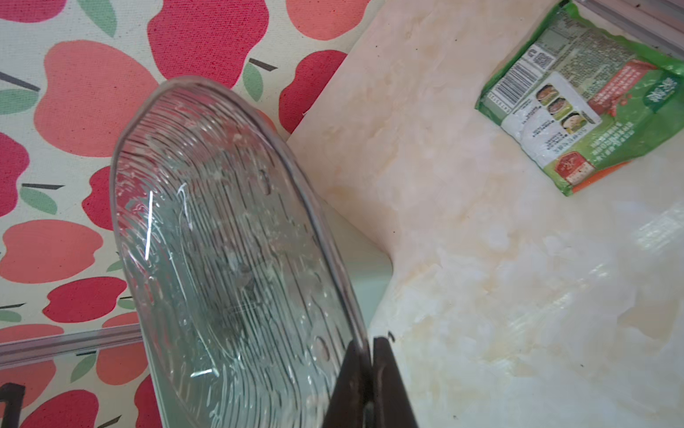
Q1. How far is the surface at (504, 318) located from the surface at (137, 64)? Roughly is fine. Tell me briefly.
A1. Straight line: 554mm.

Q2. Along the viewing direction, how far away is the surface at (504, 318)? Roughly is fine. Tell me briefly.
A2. Maybe 294mm.

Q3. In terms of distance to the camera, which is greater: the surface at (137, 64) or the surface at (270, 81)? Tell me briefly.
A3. Probably the surface at (270, 81).

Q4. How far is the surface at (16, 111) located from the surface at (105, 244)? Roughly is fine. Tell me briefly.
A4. Just about 305mm.

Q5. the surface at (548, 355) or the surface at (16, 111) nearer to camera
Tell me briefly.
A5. The surface at (548, 355) is closest.

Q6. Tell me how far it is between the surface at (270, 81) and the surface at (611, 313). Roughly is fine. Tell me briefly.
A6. The distance is about 531mm.

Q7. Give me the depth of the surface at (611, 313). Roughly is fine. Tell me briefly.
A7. Estimated at 236mm.

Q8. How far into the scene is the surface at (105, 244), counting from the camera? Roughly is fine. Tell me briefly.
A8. About 663mm.

